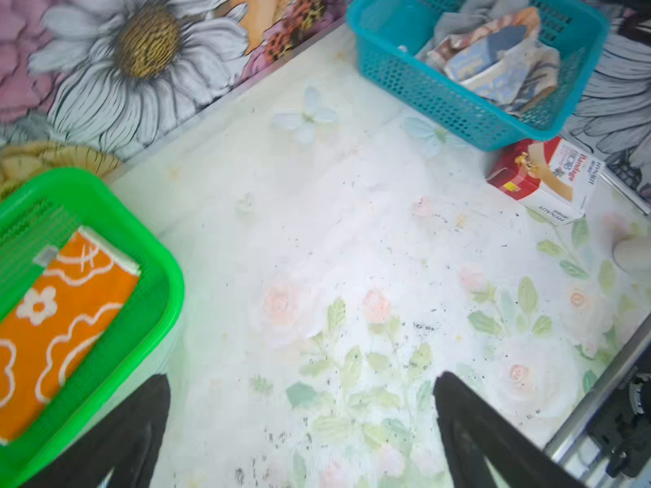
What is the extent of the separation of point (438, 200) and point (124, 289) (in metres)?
0.511

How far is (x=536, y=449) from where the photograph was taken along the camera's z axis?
6.8cm

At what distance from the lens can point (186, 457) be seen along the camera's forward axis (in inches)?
14.20

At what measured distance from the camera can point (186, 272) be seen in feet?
1.348

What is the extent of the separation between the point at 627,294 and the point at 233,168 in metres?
0.667

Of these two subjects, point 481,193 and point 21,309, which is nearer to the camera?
point 21,309

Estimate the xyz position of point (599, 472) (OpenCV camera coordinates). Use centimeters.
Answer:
(37.0, 29.0, 41.9)

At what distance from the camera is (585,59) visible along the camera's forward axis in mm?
443

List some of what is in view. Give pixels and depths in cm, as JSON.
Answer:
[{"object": "orange flower-outlined towel", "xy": [44, 333], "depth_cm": 35.0}, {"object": "red-white carton", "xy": [543, 181], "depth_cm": 46.3}, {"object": "green plastic basket", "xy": [70, 179], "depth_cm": 33.2}]

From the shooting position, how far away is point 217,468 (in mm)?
362

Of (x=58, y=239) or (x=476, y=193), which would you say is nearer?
(x=58, y=239)

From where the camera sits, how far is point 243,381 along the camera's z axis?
1.274 ft

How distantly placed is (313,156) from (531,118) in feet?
1.159

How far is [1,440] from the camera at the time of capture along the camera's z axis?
31.7 cm

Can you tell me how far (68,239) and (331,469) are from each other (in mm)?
479

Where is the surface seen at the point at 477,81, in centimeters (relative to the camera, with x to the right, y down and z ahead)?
(24.1, -24.4, 45.4)

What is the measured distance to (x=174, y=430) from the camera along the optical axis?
0.365m

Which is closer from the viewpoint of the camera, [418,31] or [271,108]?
[271,108]
